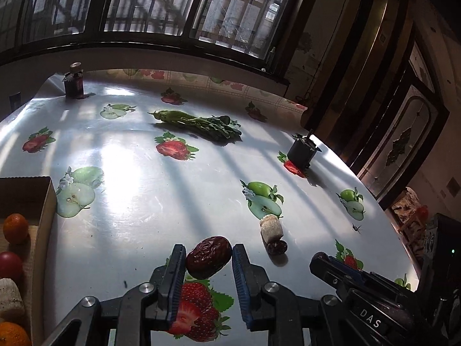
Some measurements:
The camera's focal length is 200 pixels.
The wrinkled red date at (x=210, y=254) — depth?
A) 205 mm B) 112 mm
B
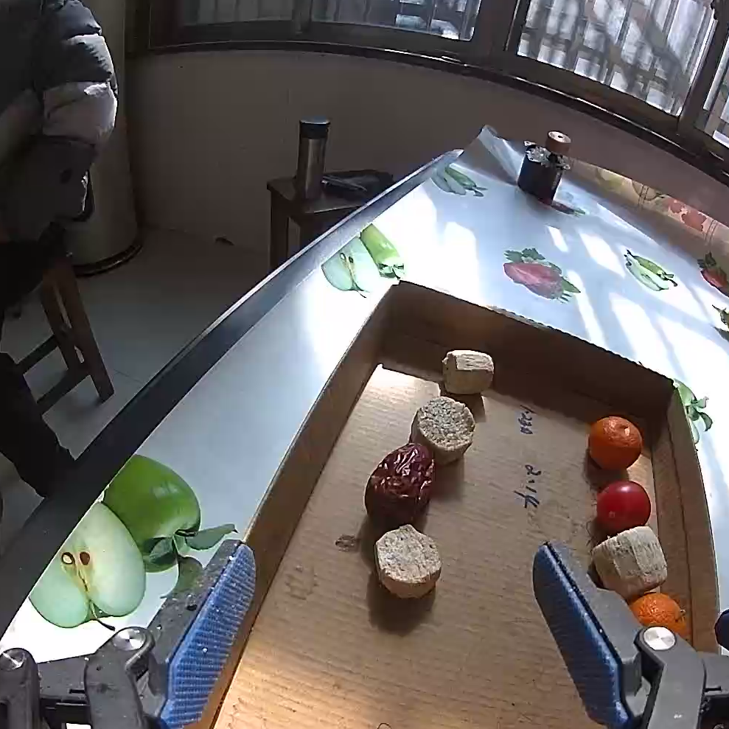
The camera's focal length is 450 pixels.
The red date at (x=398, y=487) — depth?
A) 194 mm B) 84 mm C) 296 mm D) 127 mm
A
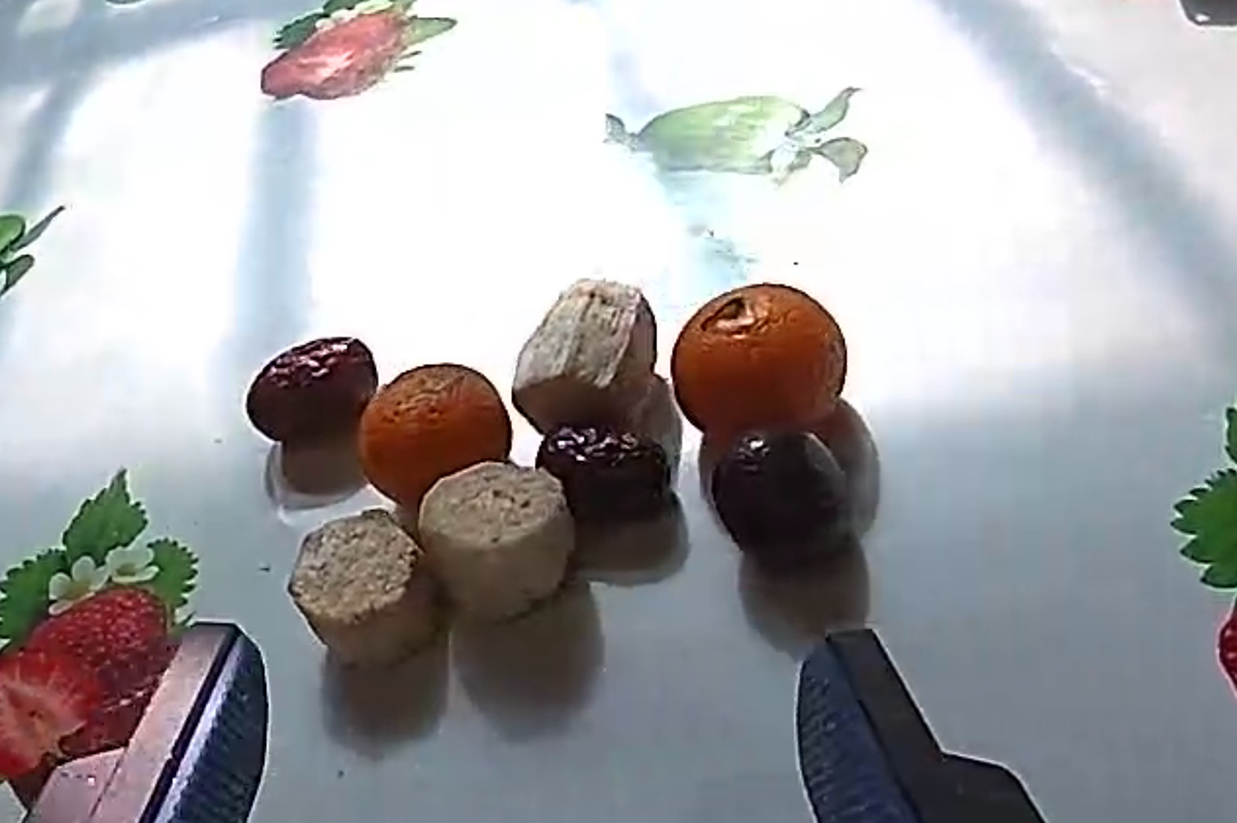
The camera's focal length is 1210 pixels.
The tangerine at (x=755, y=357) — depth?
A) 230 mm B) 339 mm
A
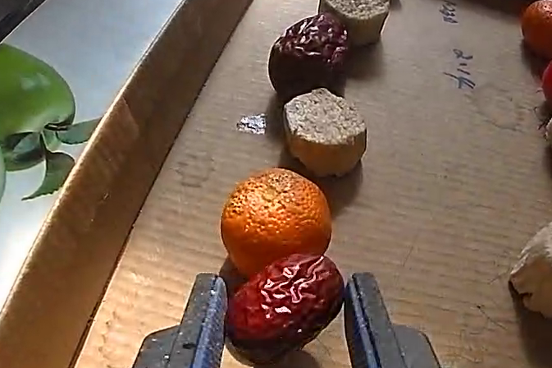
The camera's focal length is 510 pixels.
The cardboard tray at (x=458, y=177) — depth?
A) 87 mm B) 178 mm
B
